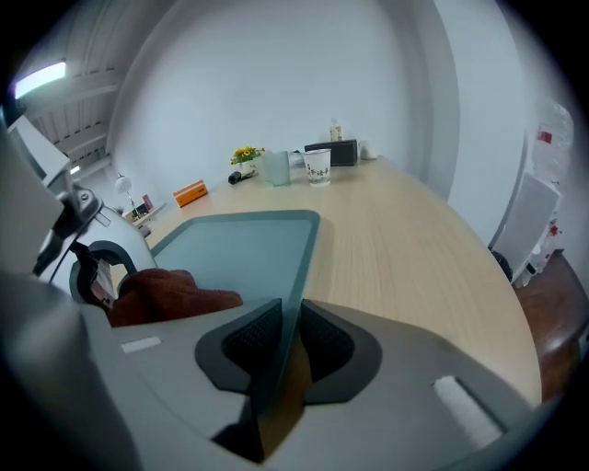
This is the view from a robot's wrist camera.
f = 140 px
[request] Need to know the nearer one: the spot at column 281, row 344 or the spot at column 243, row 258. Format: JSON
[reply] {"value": "spot at column 281, row 344"}
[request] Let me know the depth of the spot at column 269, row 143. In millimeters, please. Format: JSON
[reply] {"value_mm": 830}
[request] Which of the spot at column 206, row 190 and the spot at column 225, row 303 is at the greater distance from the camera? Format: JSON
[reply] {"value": "spot at column 206, row 190"}
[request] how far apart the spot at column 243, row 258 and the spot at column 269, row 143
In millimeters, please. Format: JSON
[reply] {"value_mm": 920}
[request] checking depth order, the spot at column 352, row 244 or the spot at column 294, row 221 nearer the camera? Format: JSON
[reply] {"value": "spot at column 352, row 244"}
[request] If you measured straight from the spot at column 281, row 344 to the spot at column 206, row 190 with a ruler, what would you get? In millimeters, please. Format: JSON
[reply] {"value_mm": 729}
